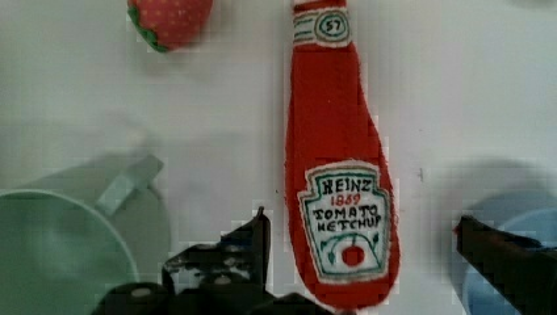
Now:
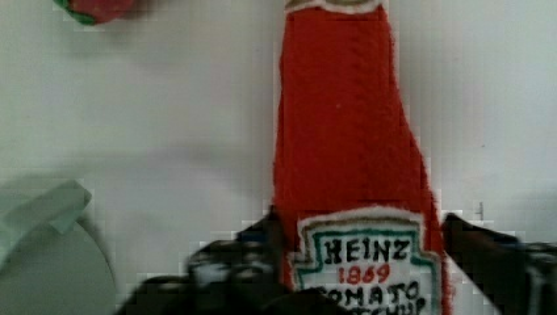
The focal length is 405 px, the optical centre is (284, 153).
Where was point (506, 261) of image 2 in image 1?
on the gripper
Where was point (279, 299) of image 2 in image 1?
on the gripper
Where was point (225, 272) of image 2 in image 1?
on the gripper
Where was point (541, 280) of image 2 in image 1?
on the gripper
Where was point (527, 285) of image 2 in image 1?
on the gripper
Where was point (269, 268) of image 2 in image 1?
on the gripper
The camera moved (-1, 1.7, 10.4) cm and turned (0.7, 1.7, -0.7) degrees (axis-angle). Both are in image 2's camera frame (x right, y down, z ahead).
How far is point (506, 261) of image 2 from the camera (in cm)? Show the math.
In image 1: it moves with the camera, so can't triangulate
Depth by eye ≈ 12.9 cm
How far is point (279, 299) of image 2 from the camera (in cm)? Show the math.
In image 1: it moves with the camera, so can't triangulate
Depth by eye ≈ 8.8 cm
